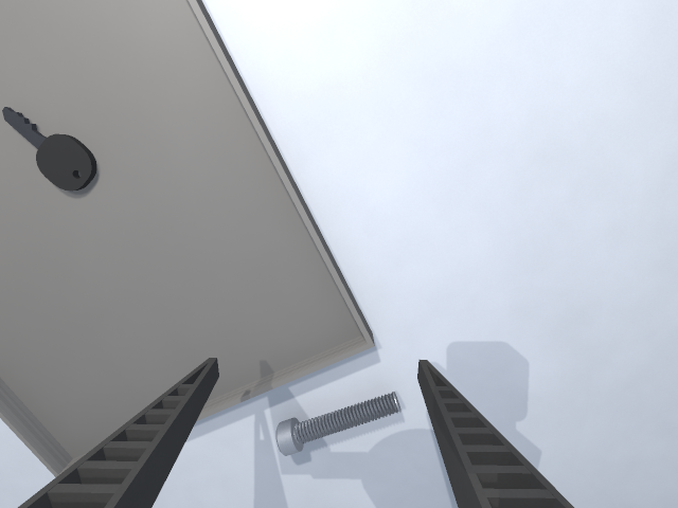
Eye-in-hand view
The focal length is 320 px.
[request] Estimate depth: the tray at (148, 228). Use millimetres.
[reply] Roughly 166 millimetres from the viewpoint.
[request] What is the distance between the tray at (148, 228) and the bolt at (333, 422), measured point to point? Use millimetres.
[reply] Estimated: 148 millimetres.
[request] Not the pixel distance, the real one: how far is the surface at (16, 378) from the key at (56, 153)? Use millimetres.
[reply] Roughly 140 millimetres.
